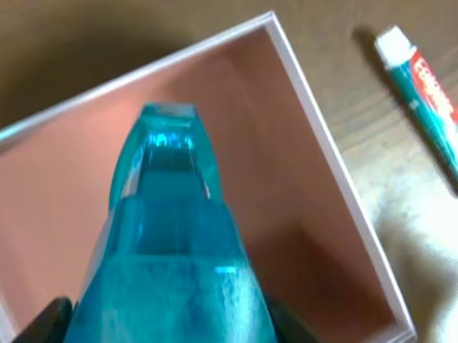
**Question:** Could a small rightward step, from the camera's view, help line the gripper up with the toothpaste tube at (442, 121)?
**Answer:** yes

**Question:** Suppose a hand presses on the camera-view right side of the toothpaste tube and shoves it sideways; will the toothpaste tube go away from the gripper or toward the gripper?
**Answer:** toward the gripper

